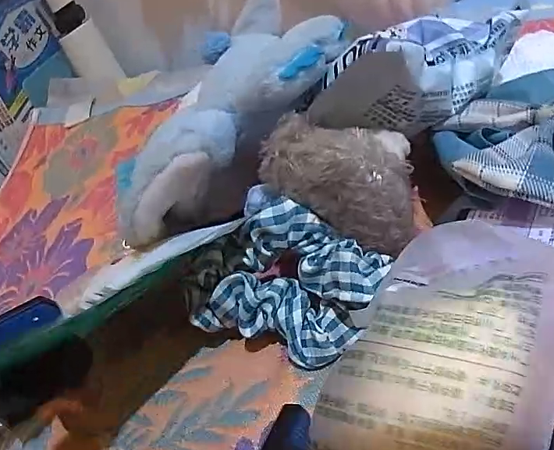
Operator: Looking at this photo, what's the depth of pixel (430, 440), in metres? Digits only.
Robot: 0.081
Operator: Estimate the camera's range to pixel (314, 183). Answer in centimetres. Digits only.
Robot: 14.5
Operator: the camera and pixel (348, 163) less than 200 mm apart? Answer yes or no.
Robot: Yes.
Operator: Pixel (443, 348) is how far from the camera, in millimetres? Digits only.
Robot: 89
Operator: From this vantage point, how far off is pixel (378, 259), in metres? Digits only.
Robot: 0.146
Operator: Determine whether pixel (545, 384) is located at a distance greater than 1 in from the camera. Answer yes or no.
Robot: Yes.
